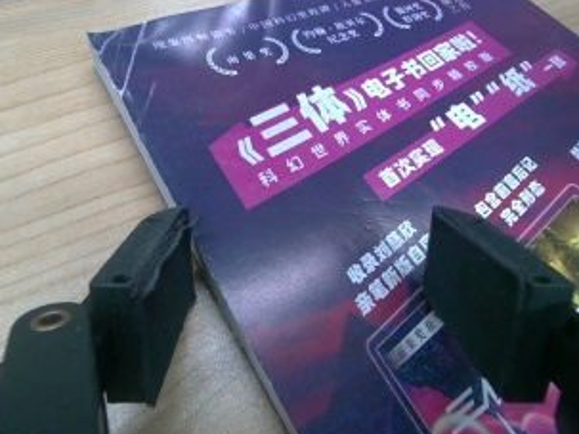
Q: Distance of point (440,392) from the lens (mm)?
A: 96 mm
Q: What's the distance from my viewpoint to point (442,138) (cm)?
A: 13.8 cm
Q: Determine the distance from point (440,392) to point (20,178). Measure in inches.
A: 5.0 in
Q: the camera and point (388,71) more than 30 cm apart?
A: No
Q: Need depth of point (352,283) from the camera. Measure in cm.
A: 10.6 cm
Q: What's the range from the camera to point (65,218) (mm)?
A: 113 mm
